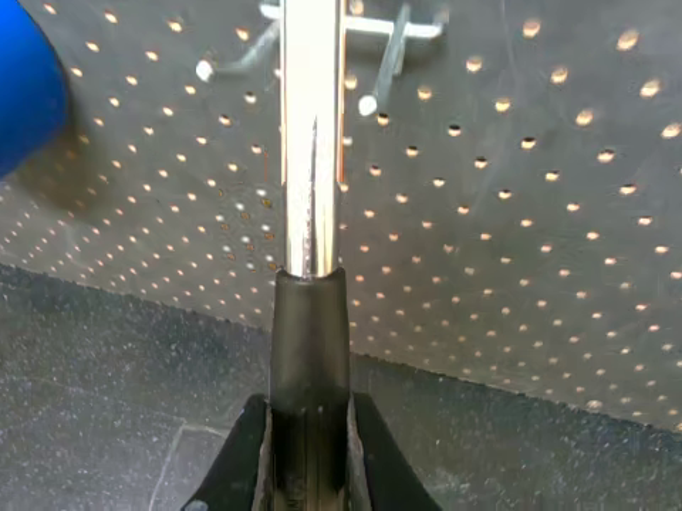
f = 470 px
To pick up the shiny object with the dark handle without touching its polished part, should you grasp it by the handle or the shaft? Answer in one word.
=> Handle
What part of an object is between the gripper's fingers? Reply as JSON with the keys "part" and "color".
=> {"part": "handle", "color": "black"}
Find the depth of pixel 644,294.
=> 21.3 cm.
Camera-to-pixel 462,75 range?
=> 15.4 cm.
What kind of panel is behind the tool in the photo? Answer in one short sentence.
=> It is a grey panel covered in rows of small holes.
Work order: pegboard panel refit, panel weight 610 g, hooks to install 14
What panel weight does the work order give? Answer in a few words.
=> 610 g
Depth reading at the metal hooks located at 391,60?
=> 15.4 cm.
